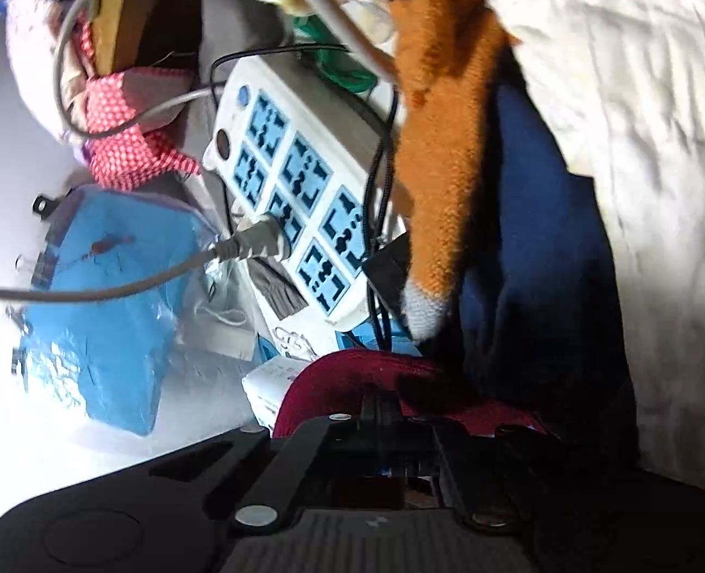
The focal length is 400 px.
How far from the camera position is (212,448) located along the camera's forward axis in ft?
0.265

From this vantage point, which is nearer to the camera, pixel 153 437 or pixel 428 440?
pixel 428 440

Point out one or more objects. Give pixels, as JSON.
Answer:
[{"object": "power strip", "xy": [293, 201]}]

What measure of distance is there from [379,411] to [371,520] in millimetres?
56

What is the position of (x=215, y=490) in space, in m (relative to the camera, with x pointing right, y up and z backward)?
(-0.025, -0.036, -0.063)

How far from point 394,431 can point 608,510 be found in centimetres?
6.0

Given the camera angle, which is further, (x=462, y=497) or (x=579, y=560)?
(x=462, y=497)

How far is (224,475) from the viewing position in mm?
68

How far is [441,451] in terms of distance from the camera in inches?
3.16

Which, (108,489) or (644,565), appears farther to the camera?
(108,489)

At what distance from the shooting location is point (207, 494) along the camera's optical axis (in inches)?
2.37

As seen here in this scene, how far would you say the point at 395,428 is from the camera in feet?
0.330

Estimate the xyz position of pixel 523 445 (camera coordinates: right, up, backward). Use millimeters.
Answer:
(38, -35, -79)

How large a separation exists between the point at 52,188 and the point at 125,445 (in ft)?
1.141

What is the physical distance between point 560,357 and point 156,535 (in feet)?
0.290

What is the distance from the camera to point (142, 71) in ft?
0.735

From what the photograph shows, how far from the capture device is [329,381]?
161mm

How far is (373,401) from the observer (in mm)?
118
